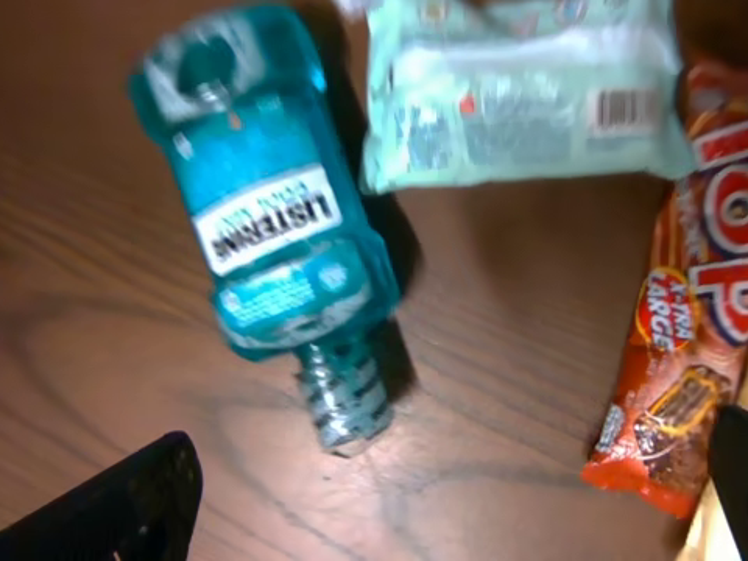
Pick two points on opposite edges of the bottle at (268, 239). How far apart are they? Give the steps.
Physical size ≈ 6.5 cm
Endpoints: (207, 263), (361, 203)
Size in pixels = √((361 − 207)² + (263 − 203)²) = 165 px
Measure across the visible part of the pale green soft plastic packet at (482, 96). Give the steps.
Physical size ≈ 11.8 cm
Endpoints: (368, 96), (673, 96)
Size in pixels = 673 − 368 = 305 px
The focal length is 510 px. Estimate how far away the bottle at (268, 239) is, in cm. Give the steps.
Distance = focal length × physical size / size in pixels = 510 × 6.5 / 165 = 20.1 cm
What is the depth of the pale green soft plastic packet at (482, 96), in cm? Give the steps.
Distance = focal length × physical size / size in pixels = 510 × 11.8 / 305 = 19.7 cm
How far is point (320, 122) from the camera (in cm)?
19.4
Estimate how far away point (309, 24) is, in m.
0.22
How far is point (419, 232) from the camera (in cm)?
21.6
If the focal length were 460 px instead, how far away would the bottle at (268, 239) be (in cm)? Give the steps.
Distance = focal length × physical size / size in pixels = 460 × 6.5 / 165 = 18.1 cm
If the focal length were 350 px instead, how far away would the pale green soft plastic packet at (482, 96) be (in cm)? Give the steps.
Distance = focal length × physical size / size in pixels = 350 × 11.8 / 305 = 13.5 cm
